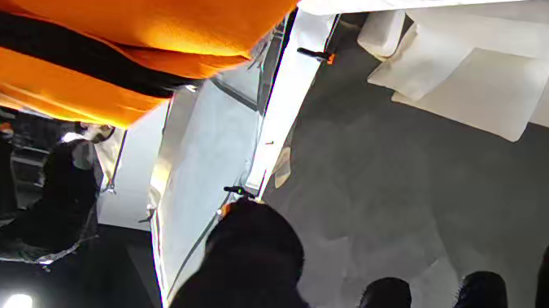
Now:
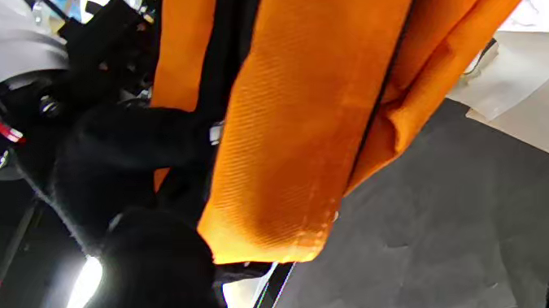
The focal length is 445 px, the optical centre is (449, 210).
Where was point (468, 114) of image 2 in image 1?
[394, 97]
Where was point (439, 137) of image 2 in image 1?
[368, 124]
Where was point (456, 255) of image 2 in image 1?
[395, 239]
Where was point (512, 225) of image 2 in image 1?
[446, 202]
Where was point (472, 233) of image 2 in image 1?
[408, 215]
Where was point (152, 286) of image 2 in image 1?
on the gripper
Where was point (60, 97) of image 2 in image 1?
out of view
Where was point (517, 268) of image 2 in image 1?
[455, 243]
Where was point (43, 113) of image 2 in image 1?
out of view
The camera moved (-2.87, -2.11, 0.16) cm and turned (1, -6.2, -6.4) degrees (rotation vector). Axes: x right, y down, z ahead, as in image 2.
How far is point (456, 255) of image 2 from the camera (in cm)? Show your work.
Same point in image 1: (395, 239)
Lens distortion: small
Without the rotation = (395, 239) rotated by (-1, 6.2, 6.4) degrees = (440, 243)
Shift in x = 440 - 456 = -16 px
Pixels from centre = 440 - 449 = -9 px
Depth = (focal length * move right - pixels from centre * move ahead) / shift = (445 * (-2.87) - (-9) * 0.16) / (-16) = (-1277.15 - (-1.44)) / (-16) = -1275.71 / (-16) = 79.7 cm
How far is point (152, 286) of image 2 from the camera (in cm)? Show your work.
Same point in image 1: it moves with the camera, so can't triangulate
Estimated depth ≈ 6.9 cm
